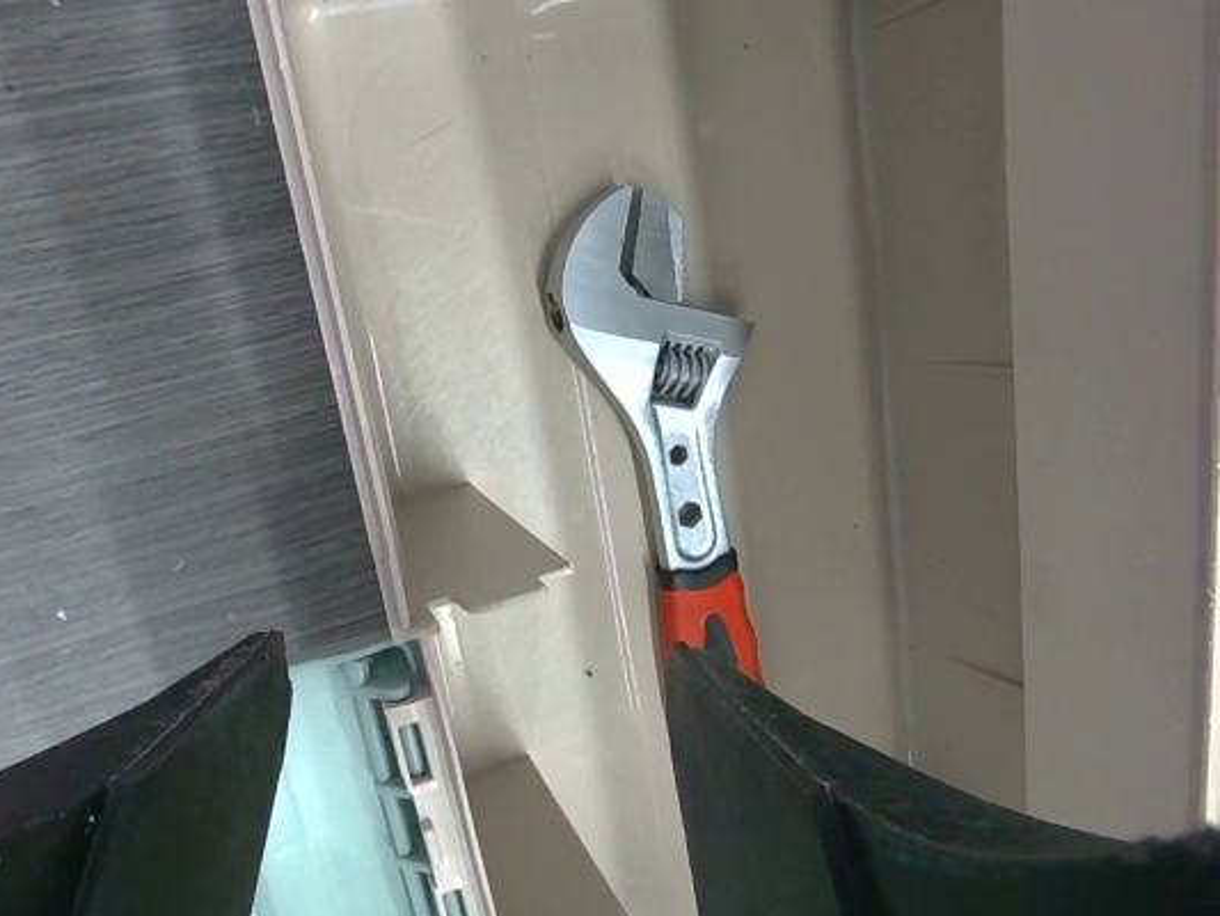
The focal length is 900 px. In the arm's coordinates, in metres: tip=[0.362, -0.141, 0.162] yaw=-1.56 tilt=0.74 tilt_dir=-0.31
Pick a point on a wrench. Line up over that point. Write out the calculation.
Wrench: pixel (662, 356)
Spot straight below the gripper: (424, 599)
Gap right in the image ≈ 0.094 m
Gap up in the image ≈ 0.054 m
Image right, in the arm's axes = (cos(yaw), sin(yaw)) = (cos(-1.56), sin(-1.56)) = (0.011, -1.000)
Image up, in the arm's axes = (-sin(yaw), cos(yaw)) = (1.000, 0.011)
Move = gap right · image right + gap up · image up = 0.094 · (0.011, -1.000) + 0.054 · (1.000, 0.011) = (0.055, -0.093) m
New position = tip + move = (0.362, -0.141) + (0.055, -0.093) = (0.417, -0.234) m
Length of the move = √(0.055² + (-0.093)²) = 0.108 m
Lined up already (within 0.02 m)? 0.108 ≥ 0.02, so no
